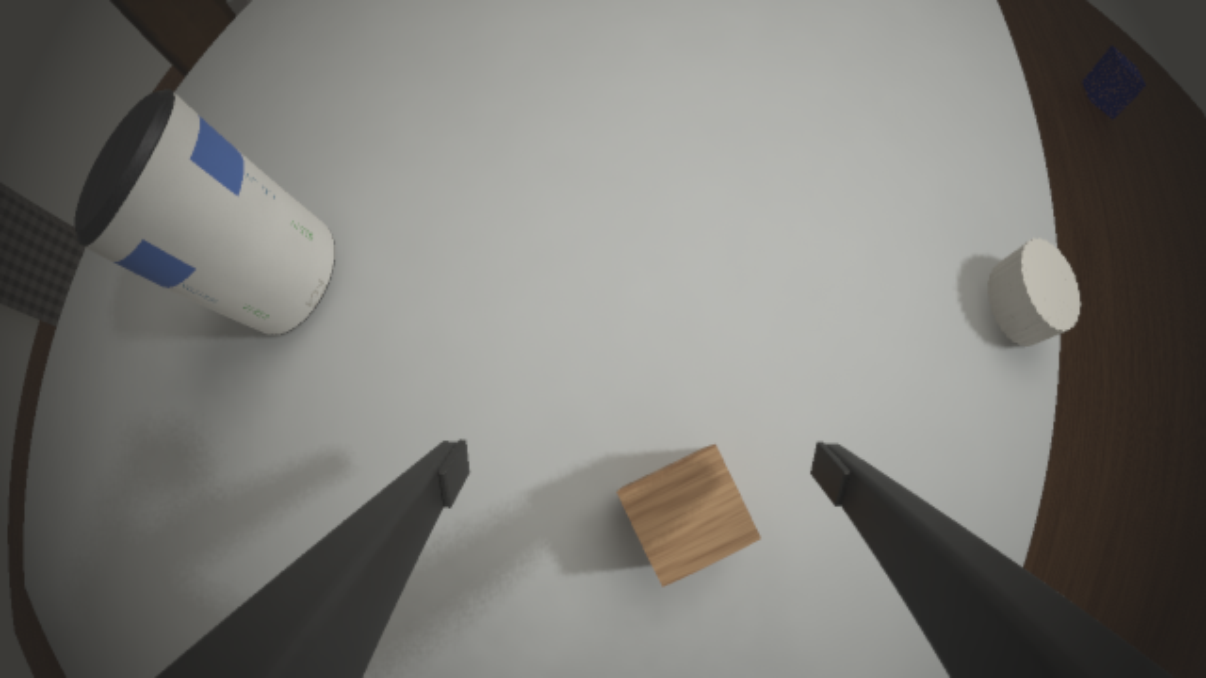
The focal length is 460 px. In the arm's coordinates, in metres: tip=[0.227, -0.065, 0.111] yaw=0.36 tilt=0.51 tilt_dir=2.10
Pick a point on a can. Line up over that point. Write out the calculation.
Can: pixel (202, 219)
Spot straight below the gripper: (647, 462)
Gap right in the picture ≈ -0.152 m
Gap up in the picture ≈ 0.070 m
Picture right, in the arm's axes = (cos(yaw), sin(yaw)) = (cos(0.36), sin(0.36)) = (0.936, 0.352)
Picture up, in the arm's axes = (-sin(yaw), cos(yaw)) = (-0.352, 0.936)
Move = gap right × picture right + gap up × picture up = -0.152 × (0.936, 0.352) + 0.070 × (-0.352, 0.936) = (-0.167, 0.012) m
New position = tip + move = (0.227, -0.065) + (-0.167, 0.012) = (0.060, -0.053) m
Distance to move = √((-0.167)² + 0.012²) = 0.167 m
Already lined up (within 0.02 m)? 0.167 ≥ 0.02, so no
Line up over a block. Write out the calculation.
Block: pixel (688, 515)
Spot straight below the gripper: (647, 462)
Gap right in the picture ≈ 0.012 m
Gap up in the picture ≈ -0.015 m
Picture right, in the arm's axes = (cos(yaw), sin(yaw)) = (cos(0.36), sin(0.36)) = (0.936, 0.352)
Picture up, in the arm's axes = (-sin(yaw), cos(yaw)) = (-0.352, 0.936)
Move = gap right × picture right + gap up × picture up = 0.012 × (0.936, 0.352) + (-0.015) × (-0.352, 0.936) = (0.017, -0.010) m
New position = tip + move = (0.227, -0.065) + (0.017, -0.010) = (0.244, -0.075) m
Distance to move = √(0.017² + (-0.010)²) = 0.01972 m
Already lined up (within 0.02 m)? 0.01972 < 0.02, so yes
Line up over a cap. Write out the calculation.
Cap: pixel (1033, 292)
Spot straight below the gripper: (647, 462)
Gap right in the picture ≈ 0.172 m
Gap up in the picture ≈ 0.058 m
Picture right, in the arm's axes = (cos(yaw), sin(yaw)) = (cos(0.36), sin(0.36)) = (0.936, 0.352)
Picture up, in the arm's axes = (-sin(yaw), cos(yaw)) = (-0.352, 0.936)
Move = gap right × picture right + gap up × picture up = 0.172 × (0.936, 0.352) + 0.058 × (-0.352, 0.936) = (0.141, 0.115) m
New position = tip + move = (0.227, -0.065) + (0.141, 0.115) = (0.368, 0.050) m
Distance to move = √(0.141² + 0.115²) = 0.182 m
Already lined up (within 0.02 m)? 0.182 ≥ 0.02, so no
